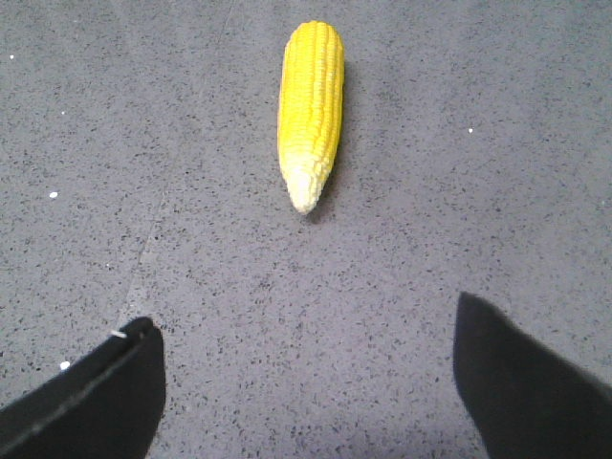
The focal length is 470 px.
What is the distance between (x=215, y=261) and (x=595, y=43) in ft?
1.343

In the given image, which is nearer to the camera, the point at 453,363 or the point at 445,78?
the point at 453,363

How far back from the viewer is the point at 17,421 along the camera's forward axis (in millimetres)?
72

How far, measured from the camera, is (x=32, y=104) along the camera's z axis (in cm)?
40.5

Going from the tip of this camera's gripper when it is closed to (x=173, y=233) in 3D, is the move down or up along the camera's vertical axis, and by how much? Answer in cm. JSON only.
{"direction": "up", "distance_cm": 2.2}

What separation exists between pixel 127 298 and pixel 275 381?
0.106 m

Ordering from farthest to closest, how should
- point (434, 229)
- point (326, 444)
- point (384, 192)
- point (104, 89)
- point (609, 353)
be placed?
1. point (104, 89)
2. point (384, 192)
3. point (434, 229)
4. point (609, 353)
5. point (326, 444)

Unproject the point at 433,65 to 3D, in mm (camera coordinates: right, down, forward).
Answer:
(119, -139, 432)

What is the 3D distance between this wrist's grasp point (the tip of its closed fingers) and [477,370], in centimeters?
3.7

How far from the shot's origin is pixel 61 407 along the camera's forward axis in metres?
0.076

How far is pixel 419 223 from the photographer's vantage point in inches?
12.67

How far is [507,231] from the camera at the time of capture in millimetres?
316

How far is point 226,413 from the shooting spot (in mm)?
248

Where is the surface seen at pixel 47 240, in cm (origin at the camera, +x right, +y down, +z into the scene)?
(-17.1, 1.5, 31.8)

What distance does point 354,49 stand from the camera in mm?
450

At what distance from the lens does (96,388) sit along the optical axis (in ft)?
0.271

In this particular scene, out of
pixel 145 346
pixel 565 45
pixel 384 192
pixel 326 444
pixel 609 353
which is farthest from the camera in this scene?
pixel 565 45

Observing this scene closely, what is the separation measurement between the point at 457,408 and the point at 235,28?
397 mm

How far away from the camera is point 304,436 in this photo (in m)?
0.241

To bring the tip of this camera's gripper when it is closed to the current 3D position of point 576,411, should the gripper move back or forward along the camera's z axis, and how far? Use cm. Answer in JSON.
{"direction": "back", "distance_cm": 4.6}

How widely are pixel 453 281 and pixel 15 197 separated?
308mm

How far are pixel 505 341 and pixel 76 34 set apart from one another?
504mm

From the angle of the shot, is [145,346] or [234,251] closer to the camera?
[145,346]

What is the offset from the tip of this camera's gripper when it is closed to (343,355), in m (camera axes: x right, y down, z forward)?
(0.020, 0.045, 0.150)

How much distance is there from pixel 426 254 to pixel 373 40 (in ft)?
0.811

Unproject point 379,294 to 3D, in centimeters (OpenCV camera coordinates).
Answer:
(4.7, 4.6, 28.9)

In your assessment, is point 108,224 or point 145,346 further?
point 108,224
